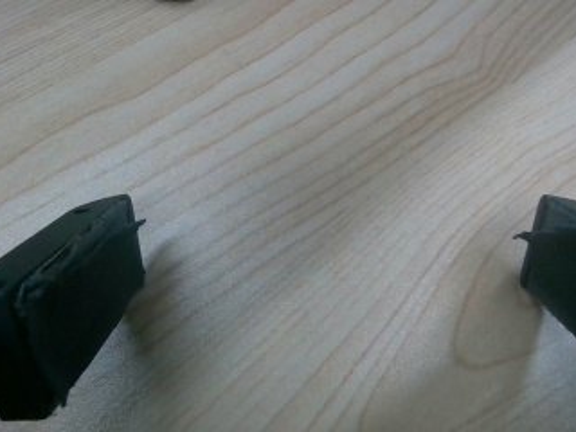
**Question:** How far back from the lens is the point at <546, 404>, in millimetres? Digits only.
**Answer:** 85

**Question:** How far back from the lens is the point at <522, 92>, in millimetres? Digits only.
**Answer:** 116

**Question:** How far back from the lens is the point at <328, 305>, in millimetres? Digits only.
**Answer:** 94

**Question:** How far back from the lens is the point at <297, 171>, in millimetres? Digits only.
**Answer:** 107

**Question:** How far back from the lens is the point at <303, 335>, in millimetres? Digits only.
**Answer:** 92

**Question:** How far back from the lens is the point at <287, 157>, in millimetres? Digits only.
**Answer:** 109

